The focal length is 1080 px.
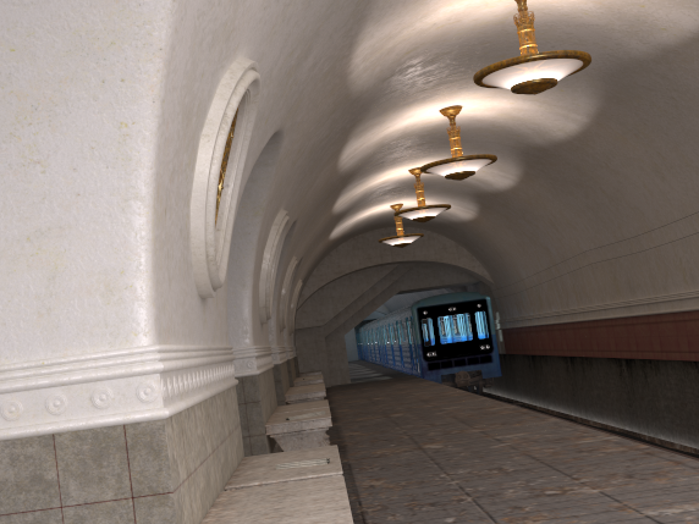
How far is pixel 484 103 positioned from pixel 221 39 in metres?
9.76

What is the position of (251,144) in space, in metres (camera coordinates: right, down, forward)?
(-0.64, -0.76, 7.02)

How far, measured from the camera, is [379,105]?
12.3 m

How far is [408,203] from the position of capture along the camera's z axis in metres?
23.9

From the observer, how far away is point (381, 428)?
1401 centimetres

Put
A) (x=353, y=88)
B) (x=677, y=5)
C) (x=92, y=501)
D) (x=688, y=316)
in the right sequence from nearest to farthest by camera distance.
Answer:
(x=92, y=501) → (x=677, y=5) → (x=353, y=88) → (x=688, y=316)

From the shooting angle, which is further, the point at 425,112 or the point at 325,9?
the point at 425,112

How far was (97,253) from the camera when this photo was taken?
381 centimetres

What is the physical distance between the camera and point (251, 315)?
983cm

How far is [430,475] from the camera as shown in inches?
345

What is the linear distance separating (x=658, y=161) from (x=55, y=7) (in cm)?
1105

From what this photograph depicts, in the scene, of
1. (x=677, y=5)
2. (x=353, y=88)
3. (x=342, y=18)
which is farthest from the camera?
(x=353, y=88)

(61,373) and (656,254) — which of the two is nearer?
(61,373)

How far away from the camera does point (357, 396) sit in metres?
22.9

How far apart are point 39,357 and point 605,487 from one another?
4422mm

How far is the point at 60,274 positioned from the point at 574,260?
664 inches

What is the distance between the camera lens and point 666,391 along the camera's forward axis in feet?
53.9

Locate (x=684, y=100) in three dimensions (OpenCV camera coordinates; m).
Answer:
(3.53, -1.70, 11.54)

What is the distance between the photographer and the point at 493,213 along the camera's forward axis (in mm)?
22456

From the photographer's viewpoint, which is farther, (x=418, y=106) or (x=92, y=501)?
(x=418, y=106)

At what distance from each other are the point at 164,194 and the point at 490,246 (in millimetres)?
22052

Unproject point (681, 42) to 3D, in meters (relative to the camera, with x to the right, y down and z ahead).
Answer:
(3.12, -2.07, 10.32)

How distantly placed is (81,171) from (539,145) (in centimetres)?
1282
